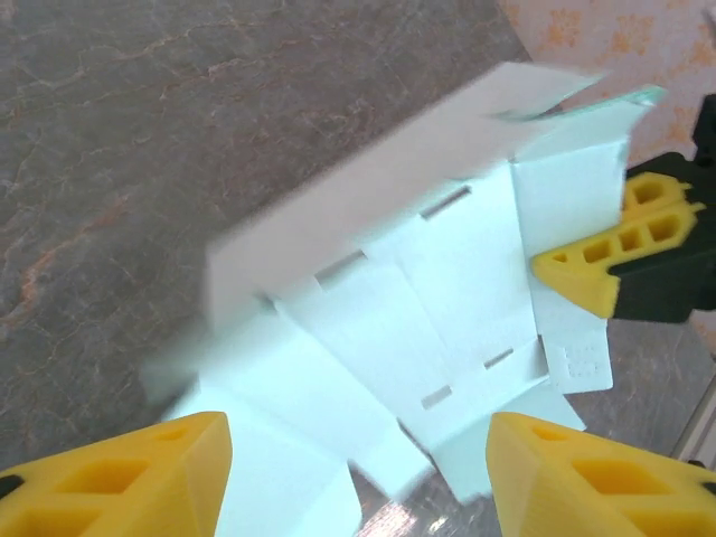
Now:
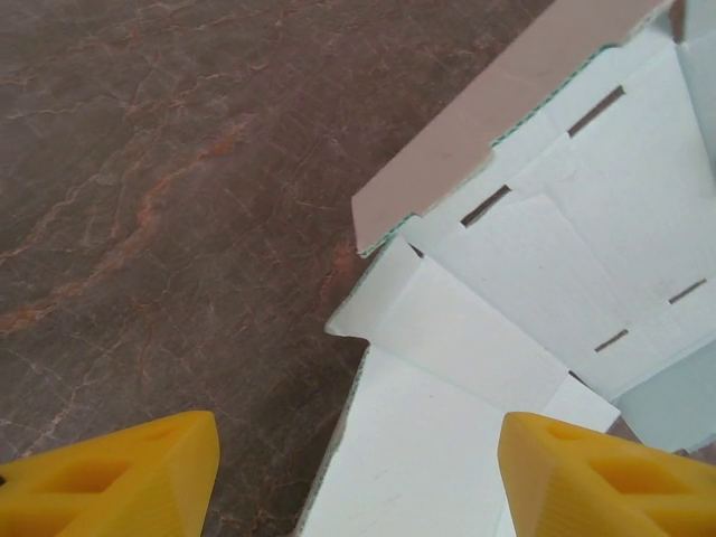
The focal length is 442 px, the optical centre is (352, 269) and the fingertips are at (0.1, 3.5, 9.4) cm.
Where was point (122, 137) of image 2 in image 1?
[4, 214]
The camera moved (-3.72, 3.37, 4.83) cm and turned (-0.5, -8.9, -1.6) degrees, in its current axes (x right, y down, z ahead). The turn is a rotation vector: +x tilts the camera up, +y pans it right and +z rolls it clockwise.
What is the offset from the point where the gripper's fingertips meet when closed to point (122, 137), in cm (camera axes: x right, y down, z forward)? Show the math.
Match in image 1: (4, 214)
Lens distortion: small
Without the rotation = (4, 214) rotated by (0.5, 8.9, 1.6) degrees = (105, 208)
Shift in y = 208 - 137 = 71 px
Pixels from centre = 208 - 269 = -61 px
Depth = (focal length * move down - pixels from centre * move ahead) / shift = (442 * 3.37 - (-61) * 4.83) / 71 = (1489.54 - (-294.63)) / 71 = 1784.17 / 71 = 25.1 cm
Right of the camera: about -13.2 cm
Down from the camera: about -7.6 cm
Offset = (right, down, depth) - fingertips = (-13.2, -7.6, 25.1) - (0.1, 3.5, 9.4) = (-13.3, -11.1, 15.7) cm
Between the fingers? no
